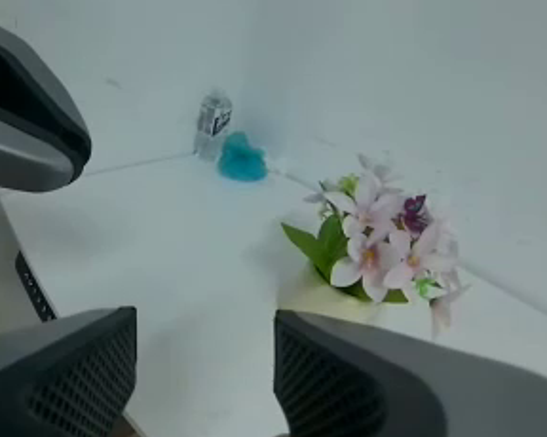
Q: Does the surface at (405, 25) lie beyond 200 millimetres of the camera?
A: Yep.
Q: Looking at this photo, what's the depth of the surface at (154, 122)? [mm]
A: Estimated at 564 millimetres.
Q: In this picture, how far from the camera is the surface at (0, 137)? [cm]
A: I'd estimate 7.7 centimetres.
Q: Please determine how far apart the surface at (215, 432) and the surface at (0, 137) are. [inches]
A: Straight line: 10.8 inches.
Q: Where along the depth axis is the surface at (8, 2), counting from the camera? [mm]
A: Roughly 226 millimetres from the viewpoint.
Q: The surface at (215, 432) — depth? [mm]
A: Looks like 227 millimetres.
